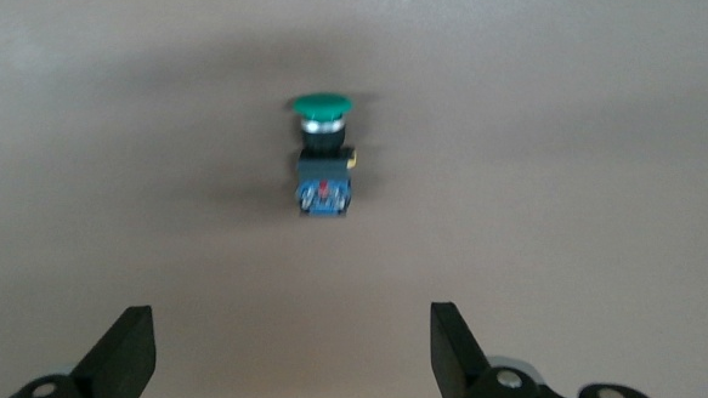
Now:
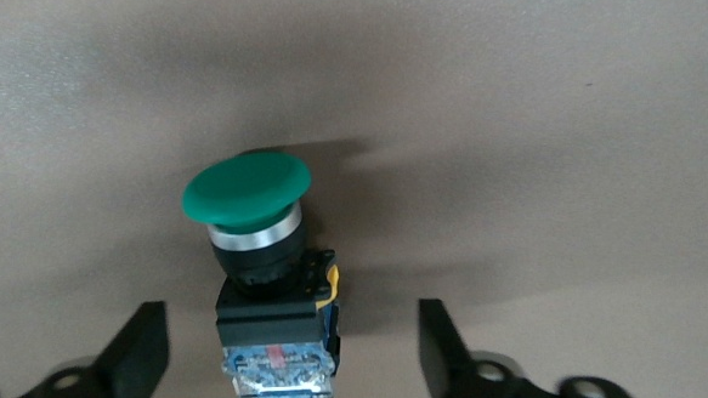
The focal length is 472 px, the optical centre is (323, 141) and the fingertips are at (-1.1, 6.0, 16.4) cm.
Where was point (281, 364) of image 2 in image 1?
[327, 191]
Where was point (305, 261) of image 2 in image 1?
[340, 149]
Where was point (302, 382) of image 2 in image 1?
[335, 202]
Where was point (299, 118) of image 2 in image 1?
[346, 81]
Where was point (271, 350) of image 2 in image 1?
[322, 183]
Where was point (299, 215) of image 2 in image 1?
[343, 122]
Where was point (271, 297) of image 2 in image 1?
[326, 157]
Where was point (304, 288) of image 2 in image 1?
[341, 157]
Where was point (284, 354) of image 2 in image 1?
[328, 186]
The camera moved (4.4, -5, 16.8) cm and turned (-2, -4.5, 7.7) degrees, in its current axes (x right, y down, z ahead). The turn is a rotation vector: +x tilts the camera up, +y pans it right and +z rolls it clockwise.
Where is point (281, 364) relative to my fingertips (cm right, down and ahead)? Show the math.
Match in image 1: (327, 191)
Lens distortion: small
Without the rotation = (327, 191) rotated by (2, 4.5, -7.7) degrees = (370, 171)
Shift in y = 171 - 364 = -193 px
Pixels from centre = 171 - 141 = 30 px
Depth = (focal length × move down - pixels from centre × move ahead) / shift = (472 × (-5) - 30 × 16.8) / (-193) = (-2360 - 504) / (-193) = -2864 / (-193) = 14.8 cm
Right of the camera = (x - centre x) × depth / focal length = (281 - 323) × 14.8 / 472 = -1.3 cm
Down from the camera = (y - centre y) × depth / focal length = (364 - 141) × 14.8 / 472 = 7.0 cm
From the fingertips = (right, down, depth) - fingertips = (-1.3, 7.0, 14.8) - (-1.1, 6.0, 16.4) = (-0.2, 1.0, -1.6) cm
Between the fingers? yes
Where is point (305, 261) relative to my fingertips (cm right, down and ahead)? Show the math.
Match in image 1: (340, 149)
Lens distortion: small
Without the rotation = (340, 149) rotated by (2, 4.5, -7.7) degrees = (377, 128)
Shift in y = 128 - 261 = -133 px
Pixels from centre = 128 - 141 = -13 px
Depth = (focal length × move down - pixels from centre × move ahead) / shift = (472 × (-5) - (-13) × 16.8) / (-133) = (-2360 - (-218.4)) / (-133) = -2141.6 / (-133) = 16.1 cm
Right of the camera = (x - centre x) × depth / focal length = (305 - 323) × 16.1 / 472 = -0.6 cm
Down from the camera = (y - centre y) × depth / focal length = (261 - 141) × 16.1 / 472 = 4.1 cm
From the fingertips = (right, down, depth) - fingertips = (-0.6, 4.1, 16.1) - (-1.1, 6.0, 16.4) = (0.5, -1.9, -0.3) cm
Between the fingers? no
